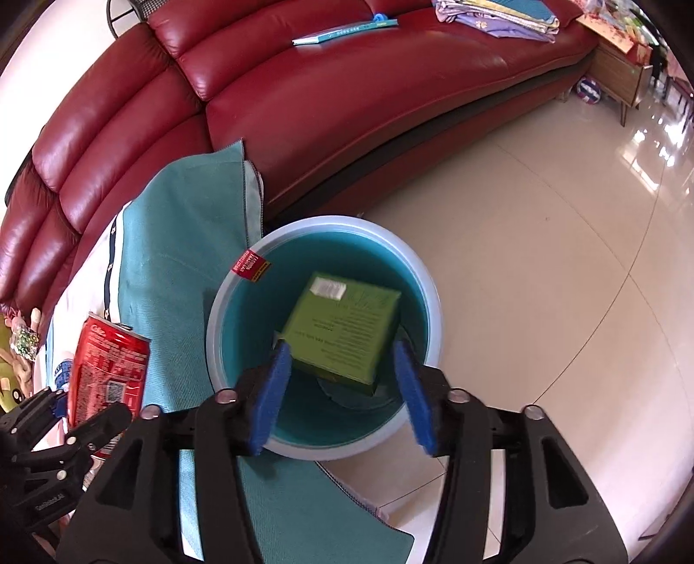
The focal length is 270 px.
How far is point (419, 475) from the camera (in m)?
0.476
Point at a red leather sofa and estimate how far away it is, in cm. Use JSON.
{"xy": [304, 100], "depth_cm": 41.9}
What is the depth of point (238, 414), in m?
0.072
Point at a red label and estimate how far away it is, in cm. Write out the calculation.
Location: (252, 267)
Edges: (242, 278), (259, 255)
Size in pixels = sqrt((259 - 242)^2 + (278 - 255)^2) = 29 px
True size: about 3.2 cm
Depth = focal length * true size / size in pixels = 270 * 3.2 / 29 = 29.8 cm
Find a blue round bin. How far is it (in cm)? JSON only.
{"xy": [429, 313], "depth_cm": 20.6}
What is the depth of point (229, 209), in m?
0.398
